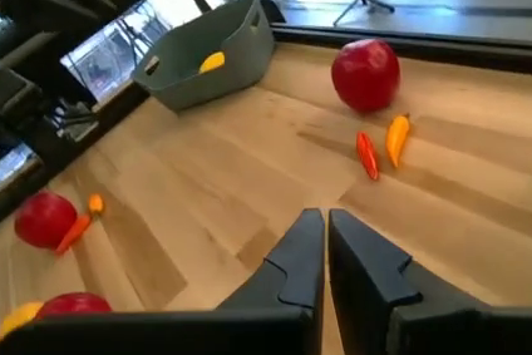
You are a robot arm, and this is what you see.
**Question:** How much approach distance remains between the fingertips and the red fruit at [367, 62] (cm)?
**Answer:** Around 28.3 cm to go.

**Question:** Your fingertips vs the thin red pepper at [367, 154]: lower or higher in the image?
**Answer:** The fingertips are lower in the image.

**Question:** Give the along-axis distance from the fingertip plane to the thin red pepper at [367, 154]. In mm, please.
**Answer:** Estimated 233 mm.

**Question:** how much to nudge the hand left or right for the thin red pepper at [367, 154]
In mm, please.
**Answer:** About 53 mm to the right.

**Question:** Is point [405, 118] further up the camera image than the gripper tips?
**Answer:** Yes.

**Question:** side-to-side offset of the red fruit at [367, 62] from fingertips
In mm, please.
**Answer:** 57 mm to the right or so.

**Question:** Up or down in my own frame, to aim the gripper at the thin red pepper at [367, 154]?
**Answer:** It's down.

